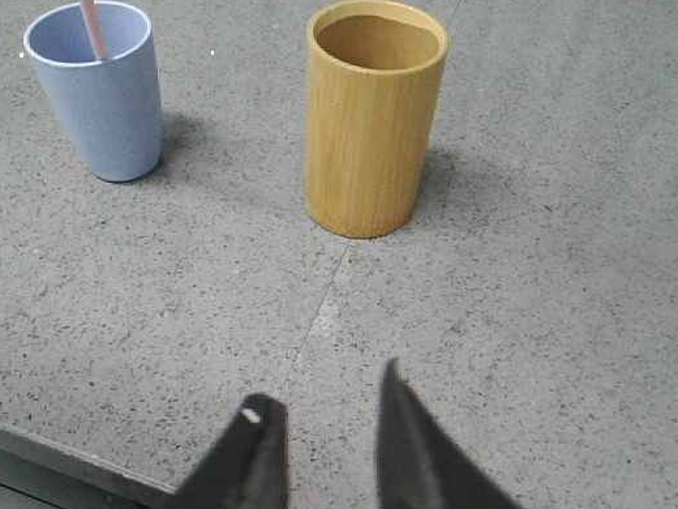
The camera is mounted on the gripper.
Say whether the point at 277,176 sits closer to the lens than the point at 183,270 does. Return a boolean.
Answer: false
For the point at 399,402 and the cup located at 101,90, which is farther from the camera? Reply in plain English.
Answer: Looks like the cup located at 101,90.
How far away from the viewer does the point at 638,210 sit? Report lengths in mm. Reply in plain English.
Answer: About 474 mm.
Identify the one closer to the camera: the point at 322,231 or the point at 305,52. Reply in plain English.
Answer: That's the point at 322,231.
